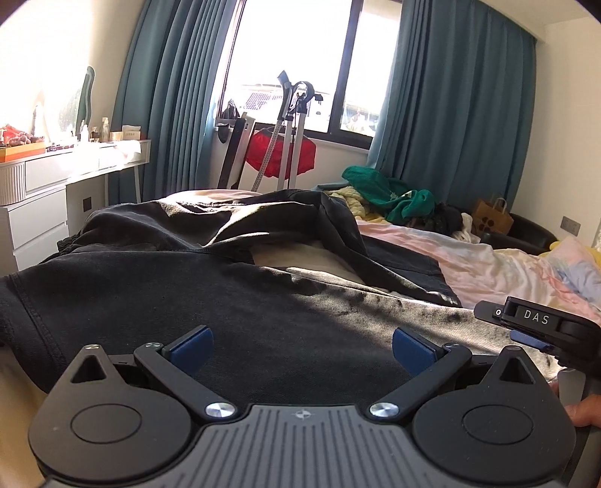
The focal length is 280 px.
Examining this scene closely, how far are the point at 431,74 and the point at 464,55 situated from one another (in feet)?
1.33

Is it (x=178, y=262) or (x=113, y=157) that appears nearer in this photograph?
(x=178, y=262)

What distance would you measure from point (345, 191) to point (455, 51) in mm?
1427

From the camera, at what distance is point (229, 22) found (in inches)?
53.91

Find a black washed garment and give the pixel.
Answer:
(233, 297)

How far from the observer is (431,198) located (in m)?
1.48

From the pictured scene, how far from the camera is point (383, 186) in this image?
1678 millimetres

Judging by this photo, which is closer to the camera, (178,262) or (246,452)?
(246,452)

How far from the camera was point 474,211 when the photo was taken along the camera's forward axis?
171.5cm

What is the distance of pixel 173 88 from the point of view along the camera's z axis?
5.044ft

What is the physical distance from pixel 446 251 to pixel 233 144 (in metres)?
0.88

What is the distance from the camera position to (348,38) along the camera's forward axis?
1.63 meters

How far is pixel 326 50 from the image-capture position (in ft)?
5.60

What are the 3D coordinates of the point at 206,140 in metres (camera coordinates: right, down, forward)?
(-0.642, -0.809, 1.722)

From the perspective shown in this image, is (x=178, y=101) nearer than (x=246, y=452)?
No

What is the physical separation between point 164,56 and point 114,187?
1.04m

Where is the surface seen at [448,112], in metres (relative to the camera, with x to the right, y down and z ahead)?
(1.036, -1.041, 1.605)

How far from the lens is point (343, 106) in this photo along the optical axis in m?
1.88

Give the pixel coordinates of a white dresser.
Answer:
(49,203)
